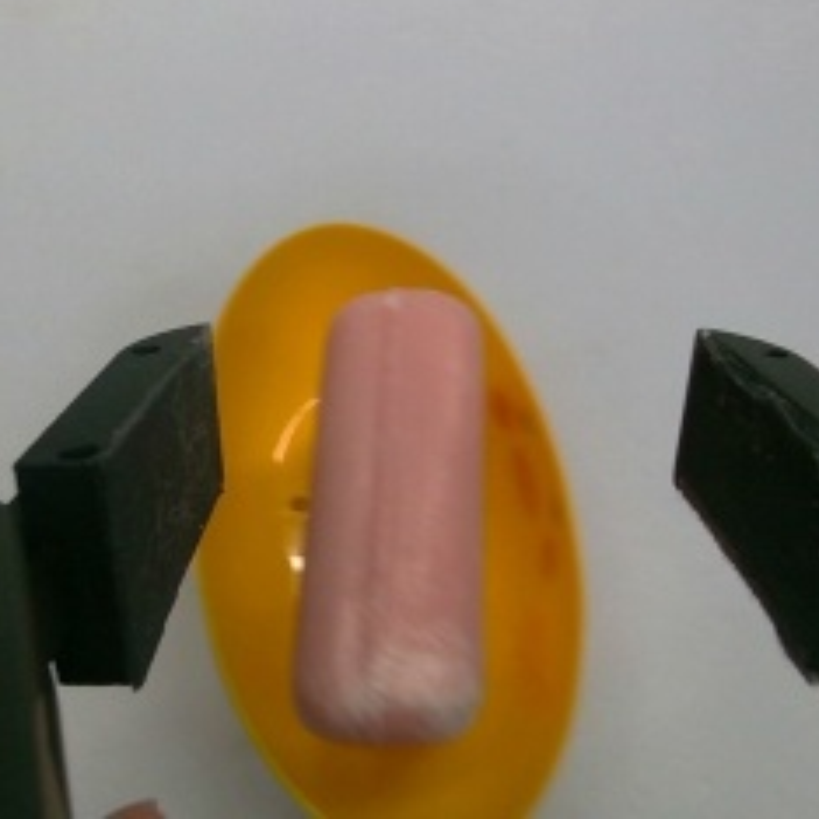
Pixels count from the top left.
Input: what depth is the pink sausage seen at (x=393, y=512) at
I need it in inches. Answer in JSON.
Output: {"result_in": 4.4}
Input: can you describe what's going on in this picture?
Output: a pink sausage-shaped object is sitting in an oval yellow-orange dish on a plain pale grey surface. two dark gripper jaws are open on either side of it. a bit of something skin-coloured, maybe a fingertip, peeks in at the bottom left edge.
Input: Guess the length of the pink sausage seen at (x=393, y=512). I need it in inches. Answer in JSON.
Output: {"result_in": 2.8}
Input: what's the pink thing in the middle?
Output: it looks like a short, thick sausage, possibly a toy one.
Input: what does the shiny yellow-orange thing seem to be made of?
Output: it seems to be made of smooth, glossy plastic.
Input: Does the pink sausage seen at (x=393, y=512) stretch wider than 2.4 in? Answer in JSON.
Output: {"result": false}
